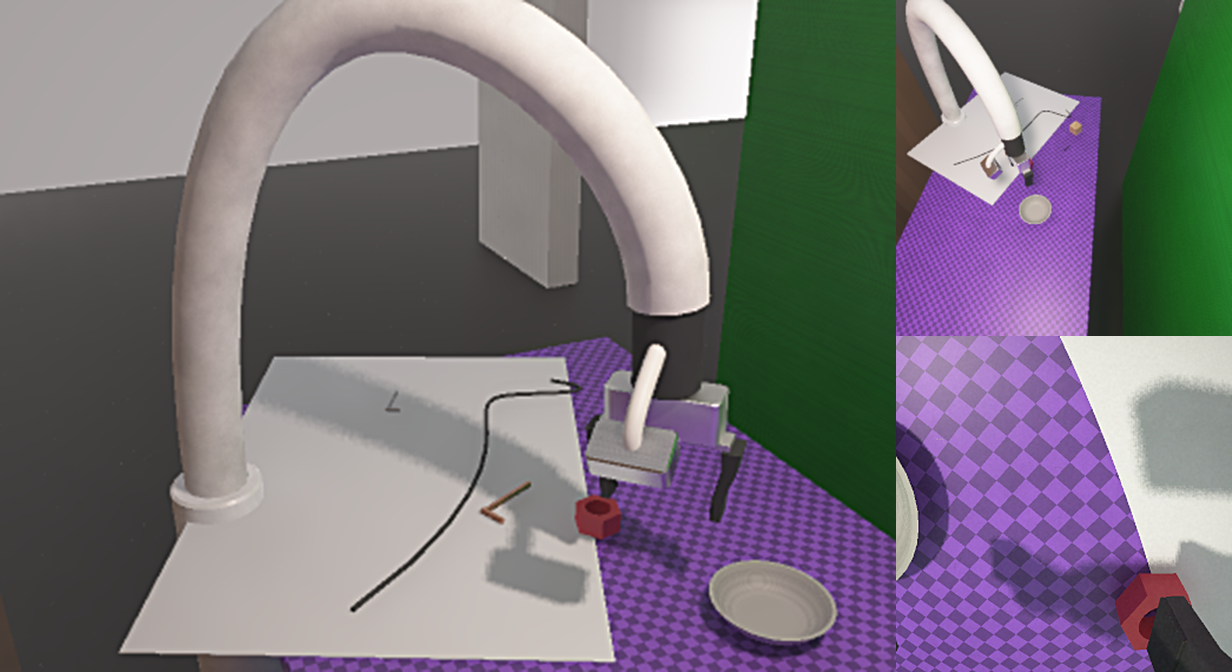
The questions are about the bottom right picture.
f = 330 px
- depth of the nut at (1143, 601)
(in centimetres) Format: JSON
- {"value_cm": 15.8}
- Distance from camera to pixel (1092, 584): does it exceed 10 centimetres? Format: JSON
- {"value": true}
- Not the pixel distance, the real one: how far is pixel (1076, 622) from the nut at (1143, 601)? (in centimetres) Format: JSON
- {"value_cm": 4.9}
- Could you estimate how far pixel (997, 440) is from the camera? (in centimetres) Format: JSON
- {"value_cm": 14.8}
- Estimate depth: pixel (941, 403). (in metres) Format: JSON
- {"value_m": 0.140}
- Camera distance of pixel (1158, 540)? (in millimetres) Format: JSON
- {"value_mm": 169}
